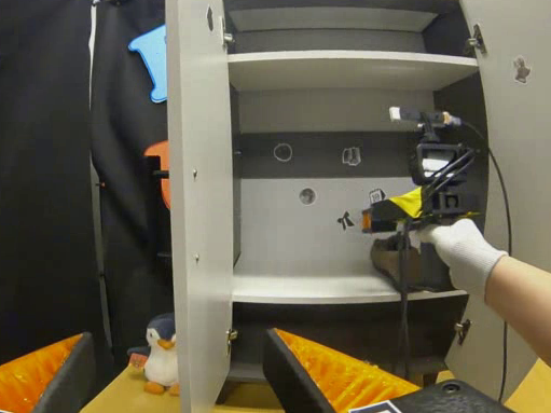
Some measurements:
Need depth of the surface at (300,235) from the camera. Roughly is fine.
~782 mm.
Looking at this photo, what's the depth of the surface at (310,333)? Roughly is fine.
~738 mm.
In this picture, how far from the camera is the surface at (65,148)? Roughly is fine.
~838 mm.
